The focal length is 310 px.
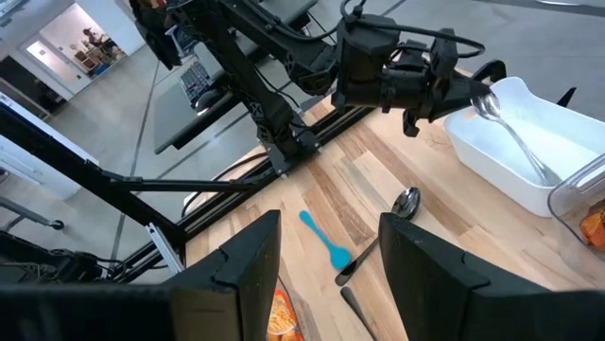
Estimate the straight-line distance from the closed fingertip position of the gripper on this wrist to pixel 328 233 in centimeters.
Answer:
47.6

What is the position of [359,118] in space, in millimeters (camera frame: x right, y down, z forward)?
(137, -132, 747)

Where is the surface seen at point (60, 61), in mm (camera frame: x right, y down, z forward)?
(-4048, -1869, 5074)

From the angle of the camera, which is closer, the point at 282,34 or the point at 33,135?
the point at 282,34

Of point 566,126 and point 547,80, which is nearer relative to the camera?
point 566,126

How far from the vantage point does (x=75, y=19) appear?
4912 millimetres

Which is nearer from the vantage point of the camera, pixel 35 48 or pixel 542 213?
pixel 542 213

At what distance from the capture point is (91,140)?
446.8 cm

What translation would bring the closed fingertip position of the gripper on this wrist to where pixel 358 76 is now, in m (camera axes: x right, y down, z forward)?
(0.066, -0.152, 0.315)

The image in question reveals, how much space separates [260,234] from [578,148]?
0.550 m

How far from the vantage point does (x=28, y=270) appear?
0.633m

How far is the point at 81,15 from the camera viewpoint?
4924 millimetres

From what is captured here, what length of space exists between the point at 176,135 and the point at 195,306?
3.754 feet

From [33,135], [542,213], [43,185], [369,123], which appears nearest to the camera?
[542,213]

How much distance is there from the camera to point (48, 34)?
4.872m

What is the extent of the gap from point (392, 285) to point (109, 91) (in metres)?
6.291

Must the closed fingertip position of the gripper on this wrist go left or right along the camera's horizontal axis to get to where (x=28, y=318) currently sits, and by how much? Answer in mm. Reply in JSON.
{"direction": "left", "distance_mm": 42}

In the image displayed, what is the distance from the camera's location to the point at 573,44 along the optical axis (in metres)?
1.710

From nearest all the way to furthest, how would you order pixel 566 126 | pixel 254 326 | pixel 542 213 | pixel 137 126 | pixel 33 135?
pixel 254 326, pixel 542 213, pixel 566 126, pixel 33 135, pixel 137 126

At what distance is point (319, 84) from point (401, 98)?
122 mm

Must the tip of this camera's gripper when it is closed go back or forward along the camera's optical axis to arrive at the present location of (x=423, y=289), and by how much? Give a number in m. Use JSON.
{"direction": "back", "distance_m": 0.036}

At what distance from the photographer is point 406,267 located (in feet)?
0.272

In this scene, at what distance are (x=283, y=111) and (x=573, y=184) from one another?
490mm

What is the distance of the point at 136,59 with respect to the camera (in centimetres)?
549.8

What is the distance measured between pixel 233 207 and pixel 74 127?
5.797 meters

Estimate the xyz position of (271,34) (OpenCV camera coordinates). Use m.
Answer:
(-0.048, -0.210, 0.464)

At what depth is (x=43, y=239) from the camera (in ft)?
10.986
